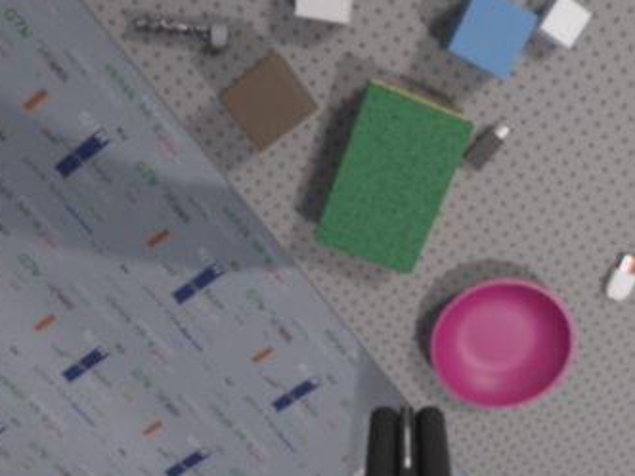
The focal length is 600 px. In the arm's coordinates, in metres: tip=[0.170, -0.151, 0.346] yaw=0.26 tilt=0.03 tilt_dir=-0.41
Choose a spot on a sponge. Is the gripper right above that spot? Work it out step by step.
Sponge: pixel (393, 178)
Going straight down, the gripper lands at: (395, 190)
Error right in the image ≈ -0.001 m
Error up in the image ≈ 0.008 m
Image right, in the arm's axes = (cos(yaw), sin(yaw)) = (cos(0.26), sin(0.26)) = (0.966, 0.257)
Image up, in the arm's axes = (-sin(yaw), cos(yaw)) = (-0.257, 0.966)
Move = error right × image right + error up × image up = -0.001 × (0.966, 0.257) + 0.008 × (-0.257, 0.966) = (-0.003, 0.007) m
Target = tip + move = (0.170, -0.151) + (-0.003, 0.007) = (0.167, -0.144) m
Length of the move = √((-0.003)² + 0.007²) = 0.008 m
Lined up (within 0.02 m)? 0.008 < 0.02, so yes
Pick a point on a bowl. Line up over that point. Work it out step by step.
Bowl: pixel (503, 343)
Going straight down, the gripper lands at: (395, 190)
Error right in the image ≈ 0.082 m
Error up in the image ≈ -0.125 m
Image right, in the arm's axes = (cos(yaw), sin(yaw)) = (cos(0.26), sin(0.26)) = (0.966, 0.257)
Image up, in the arm's axes = (-sin(yaw), cos(yaw)) = (-0.257, 0.966)
Move = error right × image right + error up × image up = 0.082 × (0.966, 0.257) + (-0.125) × (-0.257, 0.966) = (0.111, -0.100) m
Target = tip + move = (0.170, -0.151) + (0.111, -0.100) = (0.281, -0.251) m
Length of the move = √(0.111² + (-0.100)²) = 0.149 m
Lined up before moving (within 0.02 m)? 0.149 ≥ 0.02, so no
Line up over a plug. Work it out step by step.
Plug: pixel (484, 146)
Going straight down, the gripper lands at: (395, 190)
Error right in the image ≈ 0.061 m
Error up in the image ≈ 0.023 m
Image right, in the arm's axes = (cos(yaw), sin(yaw)) = (cos(0.26), sin(0.26)) = (0.966, 0.257)
Image up, in the arm's axes = (-sin(yaw), cos(yaw)) = (-0.257, 0.966)
Move = error right × image right + error up × image up = 0.061 × (0.966, 0.257) + 0.023 × (-0.257, 0.966) = (0.053, 0.038) m
Target = tip + move = (0.170, -0.151) + (0.053, 0.038) = (0.223, -0.113) m
Length of the move = √(0.053² + 0.038²) = 0.065 m
Lined up before moving (within 0.02 m)? 0.065 ≥ 0.02, so no
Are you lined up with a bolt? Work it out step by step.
Bolt: pixel (186, 31)
Going straight down, the gripper lands at: (395, 190)
Error right in the image ≈ -0.127 m
Error up in the image ≈ 0.096 m
Image right, in the arm's axes = (cos(yaw), sin(yaw)) = (cos(0.26), sin(0.26)) = (0.966, 0.257)
Image up, in the arm's axes = (-sin(yaw), cos(yaw)) = (-0.257, 0.966)
Move = error right × image right + error up × image up = -0.127 × (0.966, 0.257) + 0.096 × (-0.257, 0.966) = (-0.147, 0.060) m
Target = tip + move = (0.170, -0.151) + (-0.147, 0.060) = (0.023, -0.091) m
Length of the move = √((-0.147)² + 0.060²) = 0.159 m
Lined up (within 0.02 m)? 0.159 ≥ 0.02, so no
